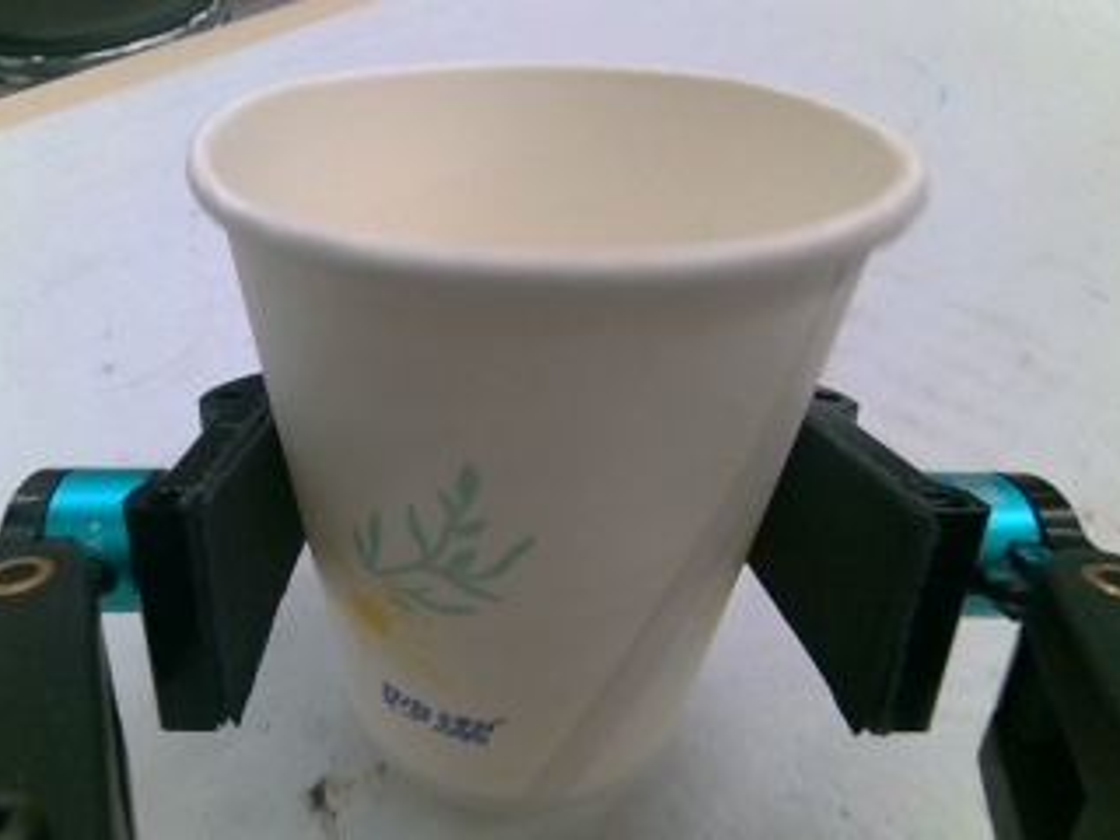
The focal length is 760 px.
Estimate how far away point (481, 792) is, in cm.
9.0
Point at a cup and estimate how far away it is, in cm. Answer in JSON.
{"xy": [491, 481], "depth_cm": 6.2}
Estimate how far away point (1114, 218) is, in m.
0.21
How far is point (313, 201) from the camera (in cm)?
8.2
